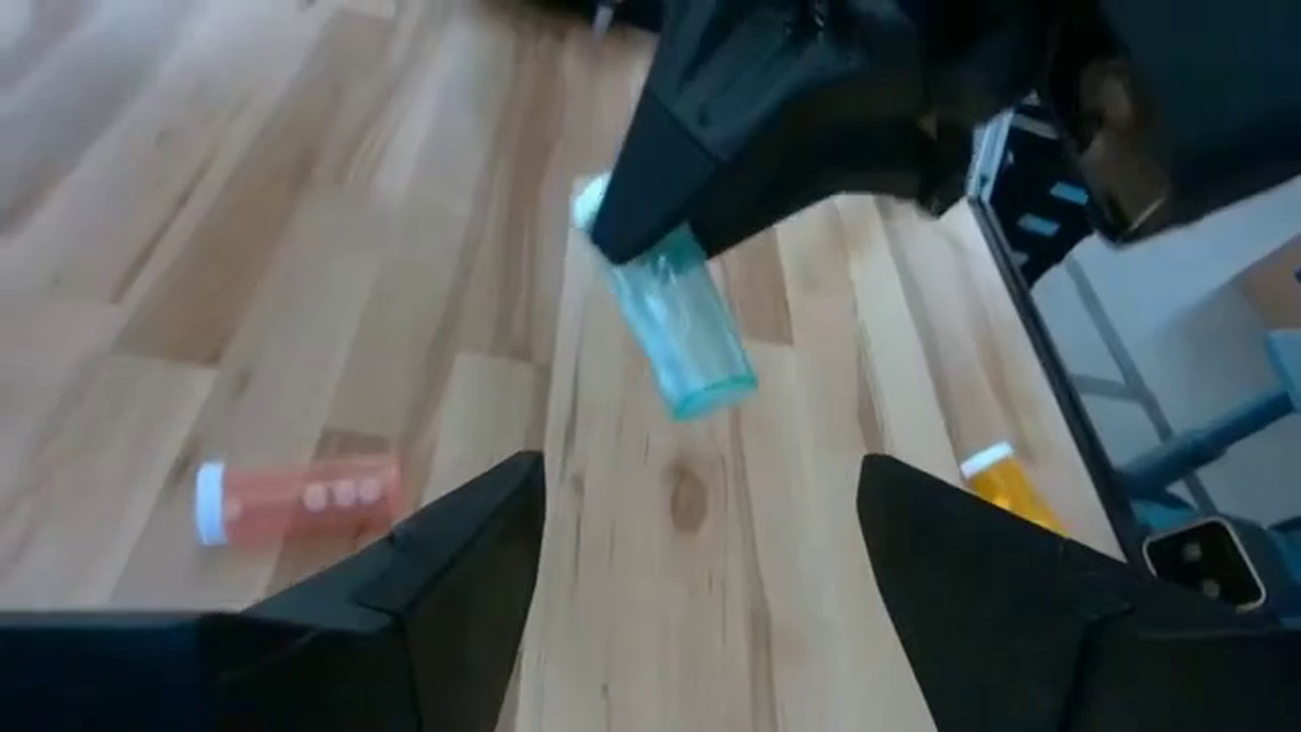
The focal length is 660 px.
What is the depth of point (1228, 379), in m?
2.156
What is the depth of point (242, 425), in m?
0.248
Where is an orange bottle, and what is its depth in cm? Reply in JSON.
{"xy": [336, 497], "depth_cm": 24.1}
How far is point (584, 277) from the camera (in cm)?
34.6
